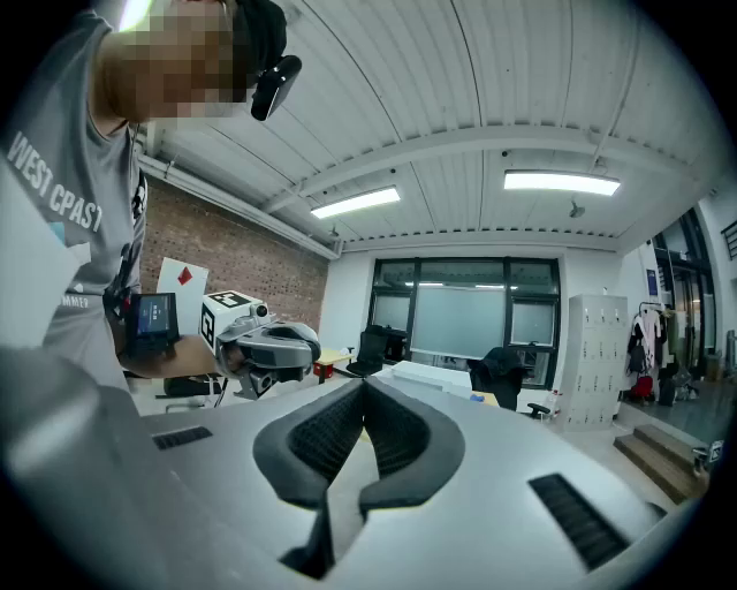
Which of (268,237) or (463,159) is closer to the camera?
(463,159)

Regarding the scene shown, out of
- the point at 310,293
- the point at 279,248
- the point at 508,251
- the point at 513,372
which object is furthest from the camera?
the point at 310,293

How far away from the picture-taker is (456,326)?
2.90 metres

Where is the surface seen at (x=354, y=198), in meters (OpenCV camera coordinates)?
(-0.104, -1.057, 1.773)

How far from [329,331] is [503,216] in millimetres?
3862

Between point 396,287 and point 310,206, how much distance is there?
2.22 metres

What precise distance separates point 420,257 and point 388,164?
7.359ft

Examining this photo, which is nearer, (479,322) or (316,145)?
(316,145)

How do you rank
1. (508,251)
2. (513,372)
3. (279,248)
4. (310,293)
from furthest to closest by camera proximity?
1. (310,293)
2. (279,248)
3. (508,251)
4. (513,372)

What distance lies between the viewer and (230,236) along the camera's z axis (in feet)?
7.45

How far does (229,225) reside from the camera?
7.305ft

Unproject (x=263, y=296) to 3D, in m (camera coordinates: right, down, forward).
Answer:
(-1.763, 0.025, 2.832)

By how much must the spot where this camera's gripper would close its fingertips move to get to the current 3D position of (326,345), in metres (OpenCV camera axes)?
(-0.837, 1.079, 3.740)

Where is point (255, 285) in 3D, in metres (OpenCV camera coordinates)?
(-1.840, -0.172, 2.694)

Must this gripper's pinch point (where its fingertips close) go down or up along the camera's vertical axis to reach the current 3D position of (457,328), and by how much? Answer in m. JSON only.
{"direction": "down", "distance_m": 0.549}

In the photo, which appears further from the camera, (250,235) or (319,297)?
(319,297)

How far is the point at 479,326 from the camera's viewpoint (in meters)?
2.70

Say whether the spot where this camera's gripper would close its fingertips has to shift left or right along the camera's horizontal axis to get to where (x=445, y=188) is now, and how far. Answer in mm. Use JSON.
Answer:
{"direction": "right", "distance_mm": 987}

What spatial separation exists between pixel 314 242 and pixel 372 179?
1750 millimetres

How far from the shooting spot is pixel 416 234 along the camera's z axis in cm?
307.3

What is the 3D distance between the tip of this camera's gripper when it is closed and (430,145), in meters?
1.78

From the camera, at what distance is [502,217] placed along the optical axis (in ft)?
6.62

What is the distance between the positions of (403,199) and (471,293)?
6.540 feet

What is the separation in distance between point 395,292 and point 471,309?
58.67 inches

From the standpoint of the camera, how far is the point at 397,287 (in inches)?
139.56

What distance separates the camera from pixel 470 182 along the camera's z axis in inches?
63.30

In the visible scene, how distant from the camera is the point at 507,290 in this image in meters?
2.51
